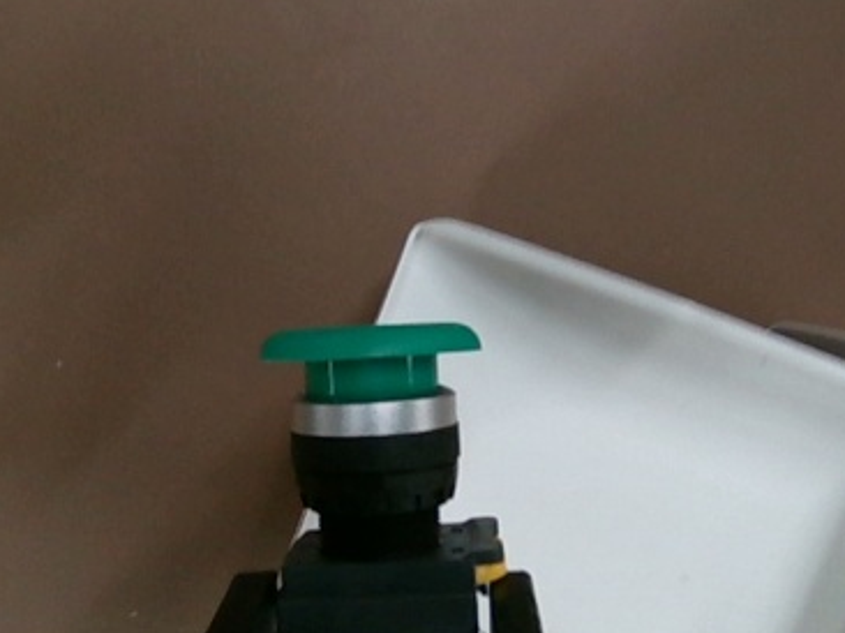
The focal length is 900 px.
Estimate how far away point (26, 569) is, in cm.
36.8
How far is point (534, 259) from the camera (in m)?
0.288
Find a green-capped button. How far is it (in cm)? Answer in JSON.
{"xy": [379, 359], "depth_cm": 14.8}
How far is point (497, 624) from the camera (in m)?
0.138
